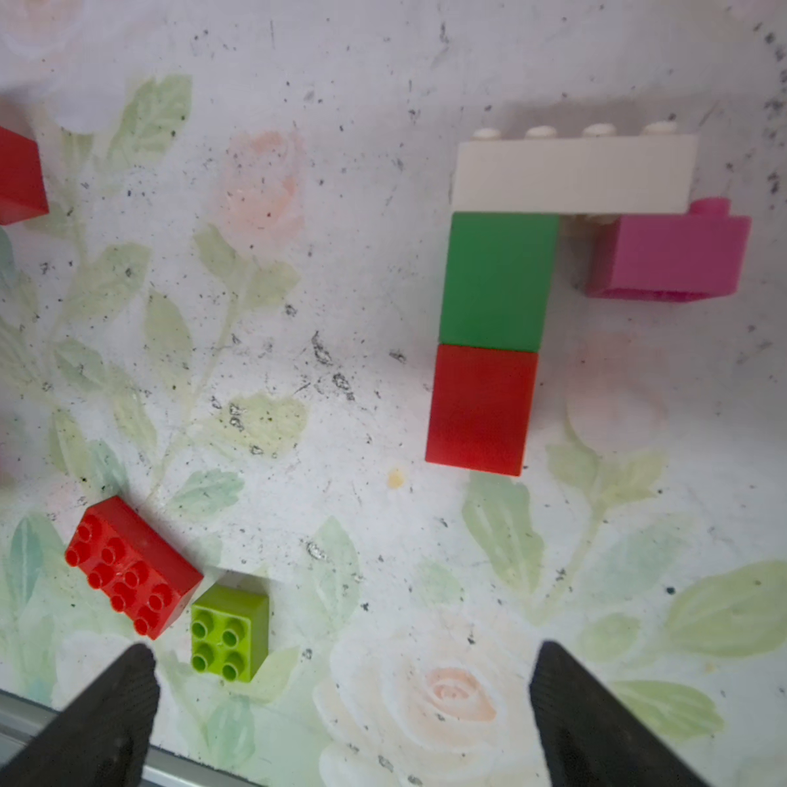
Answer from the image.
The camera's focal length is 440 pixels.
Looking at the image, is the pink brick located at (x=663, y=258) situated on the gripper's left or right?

right

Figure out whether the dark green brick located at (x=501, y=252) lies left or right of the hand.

right

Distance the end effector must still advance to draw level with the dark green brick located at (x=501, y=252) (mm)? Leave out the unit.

81

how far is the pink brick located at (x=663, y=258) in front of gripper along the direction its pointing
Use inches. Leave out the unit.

2.7

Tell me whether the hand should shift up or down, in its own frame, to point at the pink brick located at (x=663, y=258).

up

